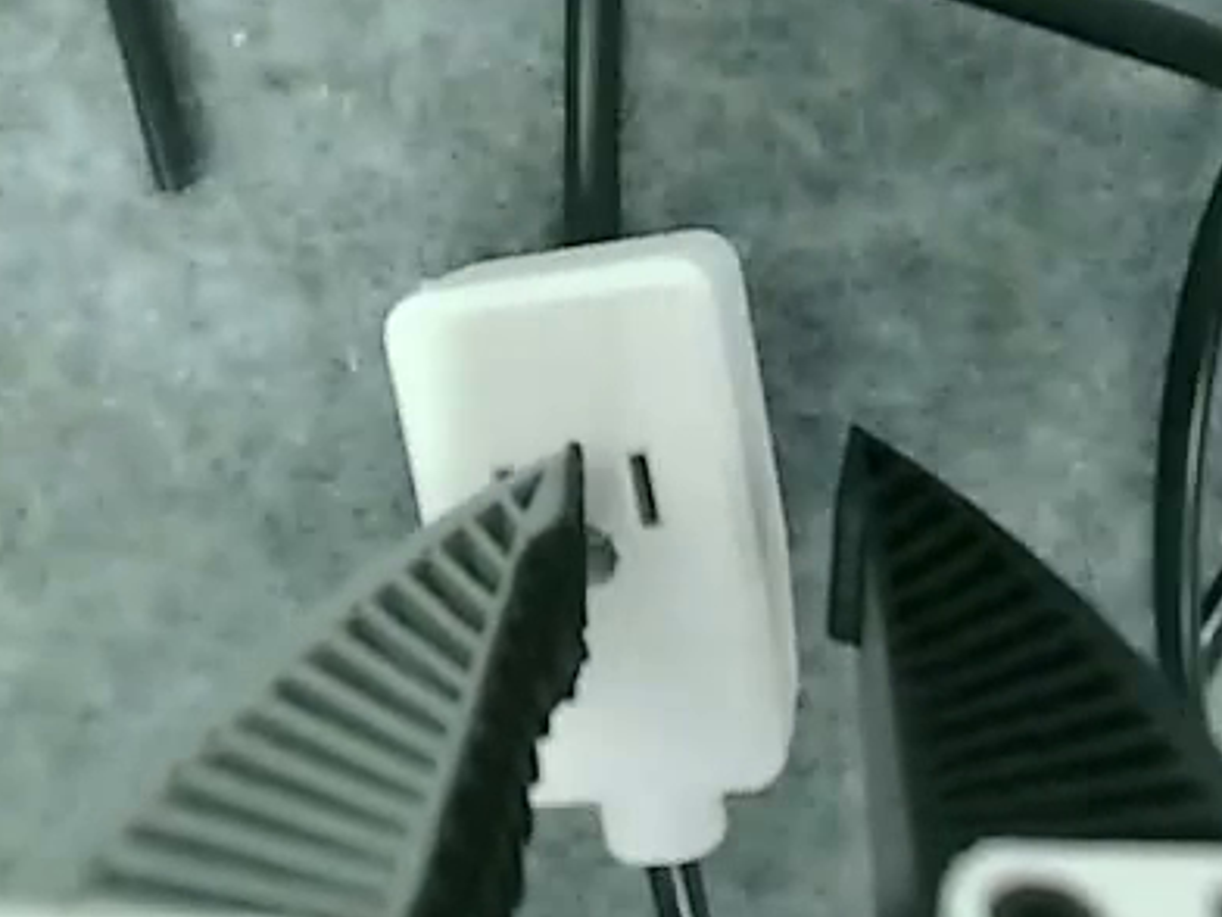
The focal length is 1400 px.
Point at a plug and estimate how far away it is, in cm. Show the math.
Position in the image: (618, 350)
Opposite edges: (553, 254), (667, 861)
Size in the image = sqrt((667 - 553)^2 + (861 - 254)^2) = 618 px
True size ≈ 5.6 cm
Distance = focal length * true size / size in the image = 1400 * 5.6 / 618 = 12.7 cm
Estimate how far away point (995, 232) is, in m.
0.152
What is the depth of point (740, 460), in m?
0.119
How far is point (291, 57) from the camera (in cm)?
13.3
